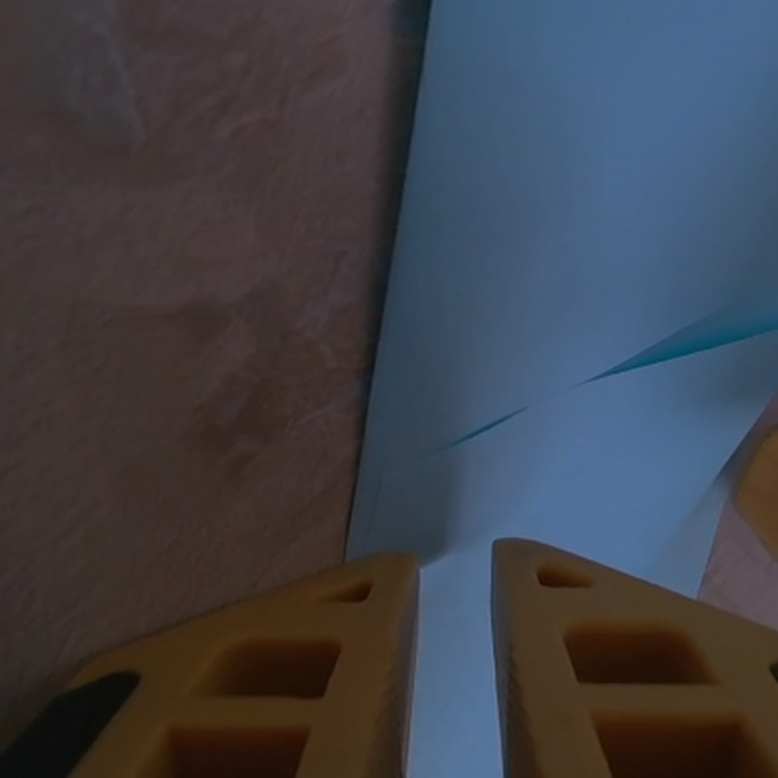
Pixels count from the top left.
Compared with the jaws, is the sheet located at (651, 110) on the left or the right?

For the sheet located at (651, 110), it's right.

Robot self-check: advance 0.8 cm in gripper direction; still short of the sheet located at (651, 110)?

yep

